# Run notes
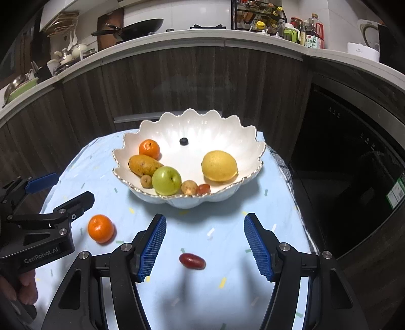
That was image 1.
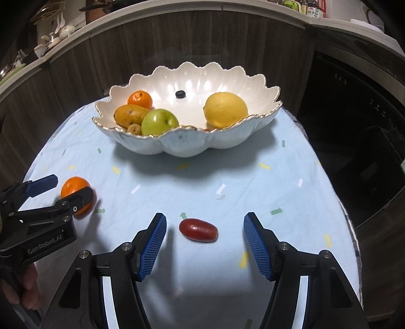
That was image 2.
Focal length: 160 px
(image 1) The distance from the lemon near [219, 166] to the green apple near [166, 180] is 8.5 centimeters.
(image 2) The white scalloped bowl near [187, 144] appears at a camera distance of 13.7 centimeters.
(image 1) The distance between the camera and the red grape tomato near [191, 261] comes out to 17.2 centimeters.
